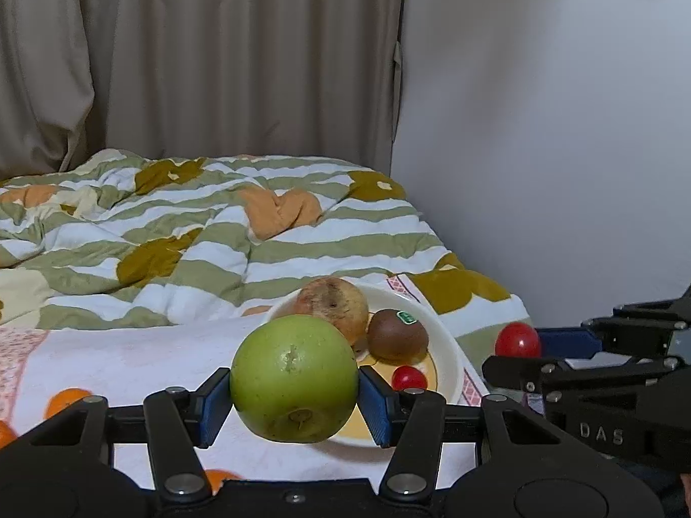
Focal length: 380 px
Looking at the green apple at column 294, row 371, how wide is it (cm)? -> 4.7
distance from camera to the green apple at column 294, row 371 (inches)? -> 5.0
